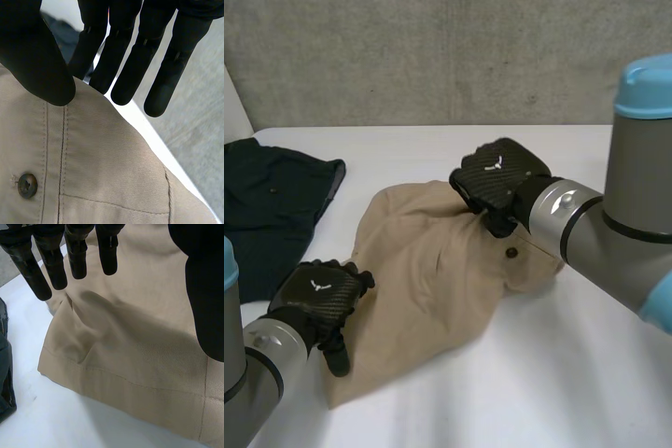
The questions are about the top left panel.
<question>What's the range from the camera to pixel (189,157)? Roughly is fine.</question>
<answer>Looks like 25in.</answer>
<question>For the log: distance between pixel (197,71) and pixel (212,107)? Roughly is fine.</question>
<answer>It's about 5in.</answer>
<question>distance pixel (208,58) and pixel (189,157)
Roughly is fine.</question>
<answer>Around 13in, point to point.</answer>
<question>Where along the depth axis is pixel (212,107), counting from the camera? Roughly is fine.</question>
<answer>It's roughly 23in from the lens.</answer>
